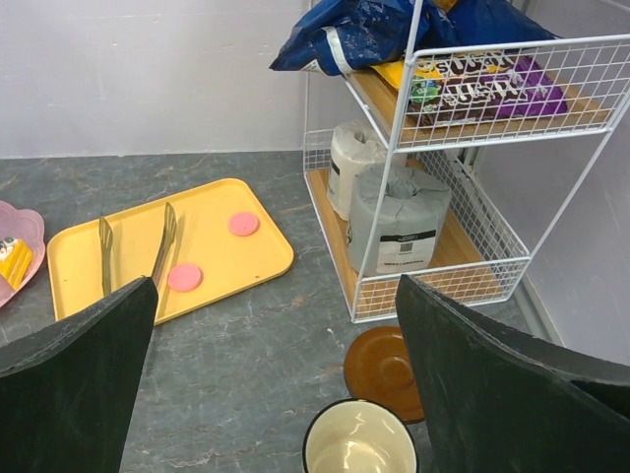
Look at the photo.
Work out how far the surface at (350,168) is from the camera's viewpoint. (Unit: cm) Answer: 55.0
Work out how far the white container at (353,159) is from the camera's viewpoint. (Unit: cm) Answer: 54.5
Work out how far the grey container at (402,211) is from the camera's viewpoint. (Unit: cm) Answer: 47.3
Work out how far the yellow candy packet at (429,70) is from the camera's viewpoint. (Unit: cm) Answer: 37.7
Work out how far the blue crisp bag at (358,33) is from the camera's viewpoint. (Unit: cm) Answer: 39.6
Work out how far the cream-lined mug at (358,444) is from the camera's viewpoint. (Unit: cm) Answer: 39.5
